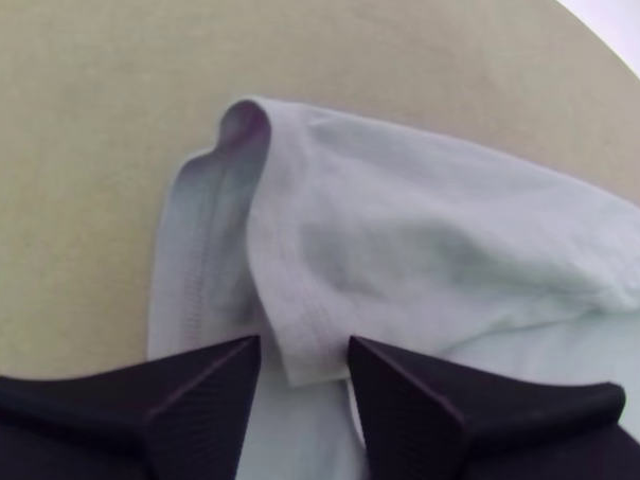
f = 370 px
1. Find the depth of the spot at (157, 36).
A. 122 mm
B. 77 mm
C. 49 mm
A.
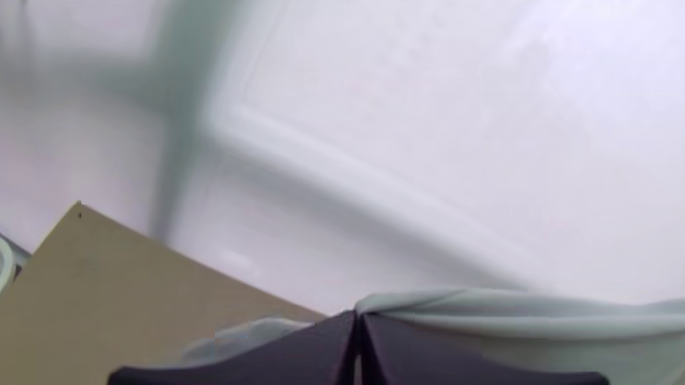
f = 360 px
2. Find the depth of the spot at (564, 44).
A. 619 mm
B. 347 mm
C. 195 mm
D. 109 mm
B.
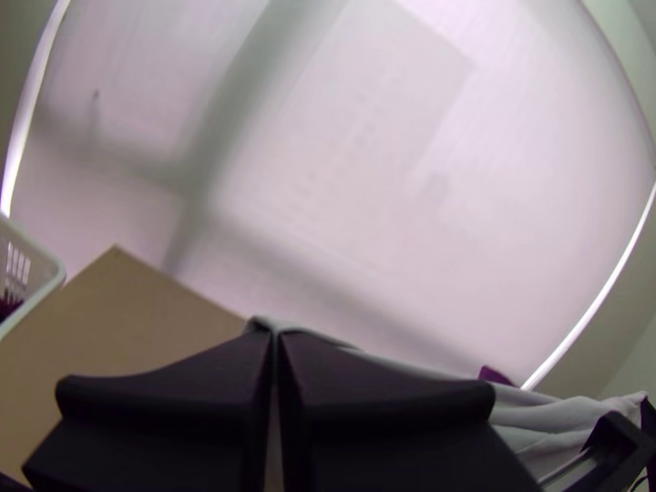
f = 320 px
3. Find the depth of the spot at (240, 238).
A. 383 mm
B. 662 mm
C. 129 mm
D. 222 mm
B.
